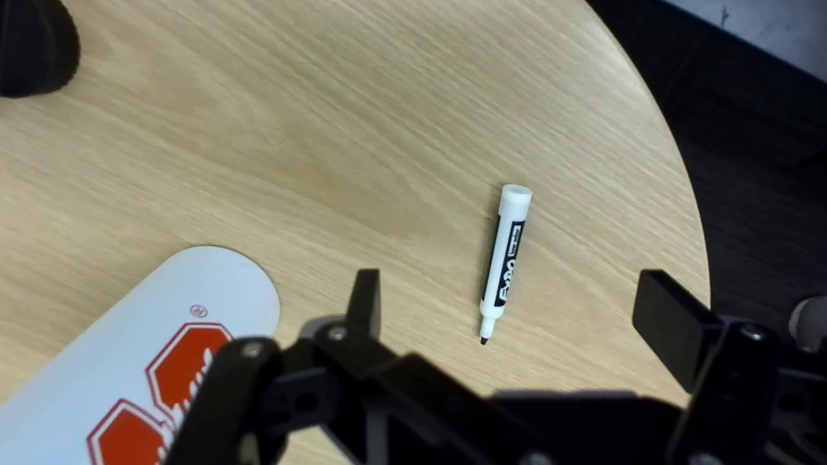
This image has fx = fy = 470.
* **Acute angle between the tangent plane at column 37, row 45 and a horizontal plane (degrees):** 45
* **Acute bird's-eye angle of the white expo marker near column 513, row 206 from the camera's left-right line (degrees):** 82
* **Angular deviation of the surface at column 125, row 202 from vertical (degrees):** 90
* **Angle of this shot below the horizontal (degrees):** 67
